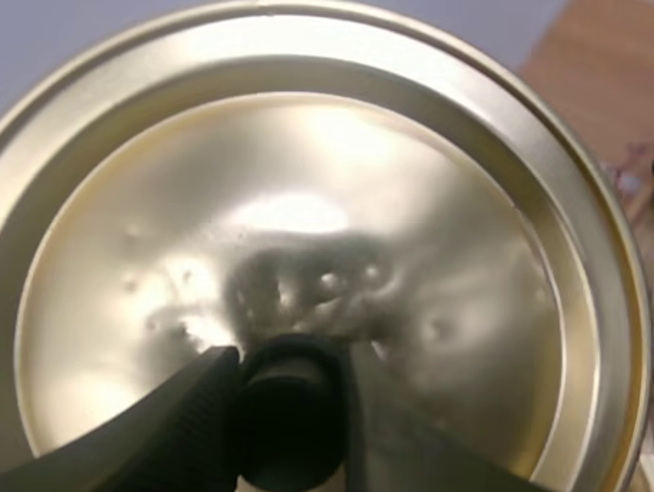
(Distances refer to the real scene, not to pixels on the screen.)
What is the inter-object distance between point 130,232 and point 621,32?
47.7cm

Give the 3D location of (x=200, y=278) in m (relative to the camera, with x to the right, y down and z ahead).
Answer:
(-0.030, 0.008, 0.137)

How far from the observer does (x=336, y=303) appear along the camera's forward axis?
13.5 centimetres

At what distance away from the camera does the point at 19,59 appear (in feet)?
0.667

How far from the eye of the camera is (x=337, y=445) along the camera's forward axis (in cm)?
10.8

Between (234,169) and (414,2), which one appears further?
(414,2)

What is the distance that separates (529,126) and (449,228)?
0.098ft

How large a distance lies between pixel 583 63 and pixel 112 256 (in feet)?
1.493

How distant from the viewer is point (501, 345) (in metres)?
0.134

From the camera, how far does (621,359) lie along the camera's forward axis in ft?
0.410

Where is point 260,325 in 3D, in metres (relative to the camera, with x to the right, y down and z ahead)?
(-0.016, 0.019, 0.136)

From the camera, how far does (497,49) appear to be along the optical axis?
0.442 m

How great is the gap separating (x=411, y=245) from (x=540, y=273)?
32 mm

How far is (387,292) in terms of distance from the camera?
0.445ft

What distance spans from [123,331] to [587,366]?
0.113 meters

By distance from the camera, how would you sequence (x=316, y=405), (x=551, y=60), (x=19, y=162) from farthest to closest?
(x=551, y=60) → (x=19, y=162) → (x=316, y=405)

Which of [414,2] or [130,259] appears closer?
[130,259]

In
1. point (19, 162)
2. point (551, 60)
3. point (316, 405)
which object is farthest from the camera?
point (551, 60)

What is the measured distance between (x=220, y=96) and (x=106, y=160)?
3.2 cm

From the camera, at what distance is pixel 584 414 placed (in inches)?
5.12

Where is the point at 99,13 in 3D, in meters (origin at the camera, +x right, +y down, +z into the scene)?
(-0.086, -0.088, 0.214)

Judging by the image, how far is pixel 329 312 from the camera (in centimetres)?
13.5

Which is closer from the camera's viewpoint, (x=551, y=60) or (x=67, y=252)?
(x=67, y=252)
